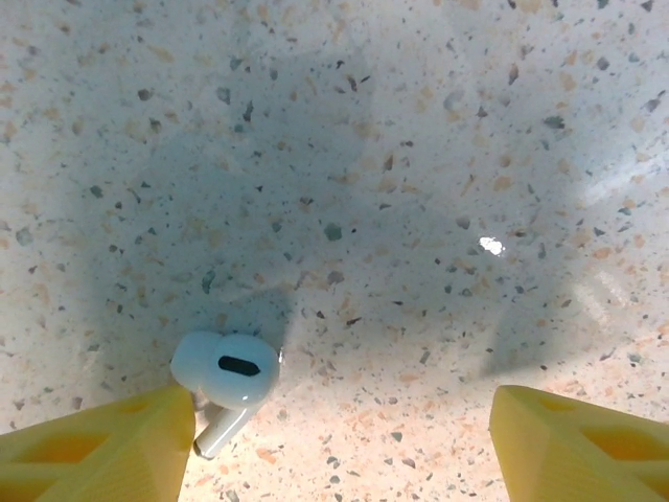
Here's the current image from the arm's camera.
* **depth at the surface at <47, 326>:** 8.7 cm
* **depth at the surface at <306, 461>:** 10.5 cm
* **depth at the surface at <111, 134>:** 7.6 cm
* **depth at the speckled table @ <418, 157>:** 8.2 cm
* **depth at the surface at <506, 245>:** 9.0 cm
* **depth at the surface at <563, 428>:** 6.9 cm
